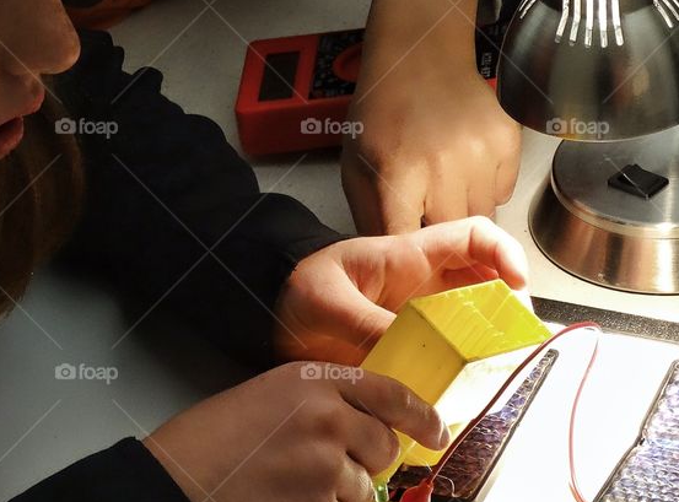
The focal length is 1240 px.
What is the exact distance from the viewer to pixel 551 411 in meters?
0.93

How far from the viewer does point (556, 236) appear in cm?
107

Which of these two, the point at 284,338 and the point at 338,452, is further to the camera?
the point at 284,338

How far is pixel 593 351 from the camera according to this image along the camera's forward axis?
97 centimetres

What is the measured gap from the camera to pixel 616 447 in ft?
2.93

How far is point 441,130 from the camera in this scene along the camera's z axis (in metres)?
1.10

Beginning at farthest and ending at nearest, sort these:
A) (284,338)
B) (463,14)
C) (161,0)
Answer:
(161,0)
(463,14)
(284,338)

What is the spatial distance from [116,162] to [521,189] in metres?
0.39

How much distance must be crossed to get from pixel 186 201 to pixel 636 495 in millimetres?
494

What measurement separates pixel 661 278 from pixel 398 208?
0.22 meters

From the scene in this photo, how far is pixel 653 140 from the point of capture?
1.10 meters

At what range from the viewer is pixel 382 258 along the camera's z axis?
3.31 feet

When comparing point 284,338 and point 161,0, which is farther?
point 161,0

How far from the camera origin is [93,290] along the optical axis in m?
1.11

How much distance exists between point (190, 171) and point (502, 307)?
390mm

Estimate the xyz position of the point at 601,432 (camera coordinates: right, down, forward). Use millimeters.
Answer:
(188, 130, 905)

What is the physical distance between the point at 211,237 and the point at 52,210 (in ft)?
0.56

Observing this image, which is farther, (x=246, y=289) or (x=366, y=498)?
(x=246, y=289)

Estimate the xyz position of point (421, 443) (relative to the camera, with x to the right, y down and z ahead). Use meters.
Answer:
(0.06, 0.13, 0.85)

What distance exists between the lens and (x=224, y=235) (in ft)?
3.59

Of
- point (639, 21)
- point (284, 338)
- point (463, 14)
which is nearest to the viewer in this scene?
point (639, 21)

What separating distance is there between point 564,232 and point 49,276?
46 centimetres

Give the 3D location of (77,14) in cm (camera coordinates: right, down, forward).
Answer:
(-29, -27, 137)
